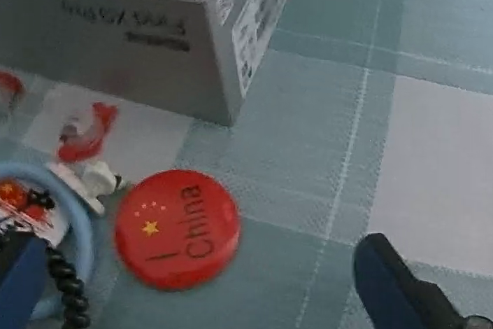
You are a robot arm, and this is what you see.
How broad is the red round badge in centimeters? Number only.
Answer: 4.1
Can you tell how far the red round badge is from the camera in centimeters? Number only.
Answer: 13.8
